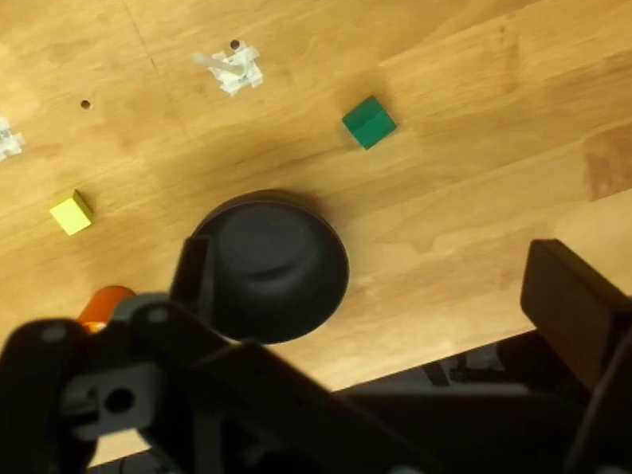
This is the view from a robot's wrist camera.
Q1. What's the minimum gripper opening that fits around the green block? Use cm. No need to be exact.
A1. 4 centimetres

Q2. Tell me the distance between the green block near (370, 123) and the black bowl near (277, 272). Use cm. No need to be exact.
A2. 20 centimetres

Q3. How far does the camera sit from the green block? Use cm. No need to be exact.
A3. 55 centimetres

